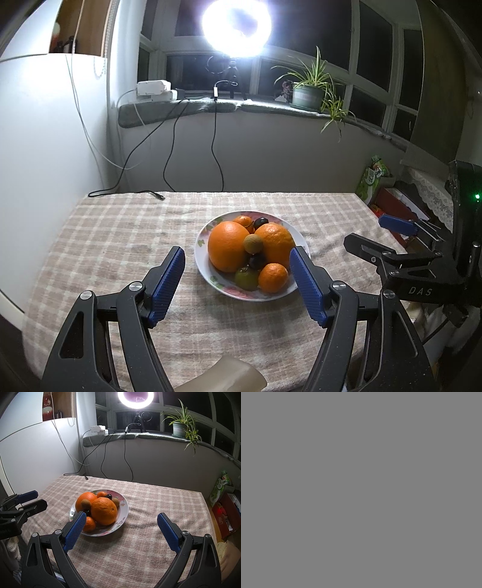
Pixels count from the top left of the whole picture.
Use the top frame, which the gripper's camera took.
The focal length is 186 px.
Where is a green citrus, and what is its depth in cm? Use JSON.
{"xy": [246, 278], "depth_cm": 21.9}
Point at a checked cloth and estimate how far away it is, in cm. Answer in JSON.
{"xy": [120, 235], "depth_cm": 29.6}
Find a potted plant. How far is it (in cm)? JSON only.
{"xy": [307, 93], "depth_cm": 61.5}
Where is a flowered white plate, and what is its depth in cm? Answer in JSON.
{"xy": [202, 241], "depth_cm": 27.8}
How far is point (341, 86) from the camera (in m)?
1.23
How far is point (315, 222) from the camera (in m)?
0.39
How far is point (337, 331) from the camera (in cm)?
4.6
